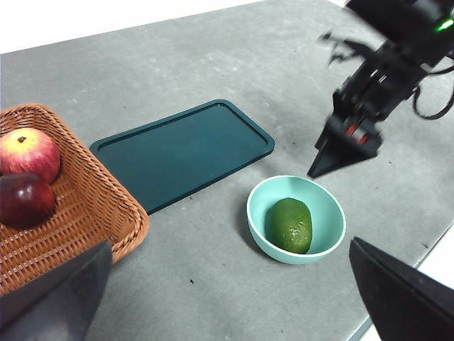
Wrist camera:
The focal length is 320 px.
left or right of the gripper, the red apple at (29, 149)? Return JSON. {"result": "left"}
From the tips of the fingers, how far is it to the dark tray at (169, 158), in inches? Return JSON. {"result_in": 15.4}
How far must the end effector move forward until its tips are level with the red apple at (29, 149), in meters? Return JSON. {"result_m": 0.269}
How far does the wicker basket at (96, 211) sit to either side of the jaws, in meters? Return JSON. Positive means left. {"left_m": 0.170}
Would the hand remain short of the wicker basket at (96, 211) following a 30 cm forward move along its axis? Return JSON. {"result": false}
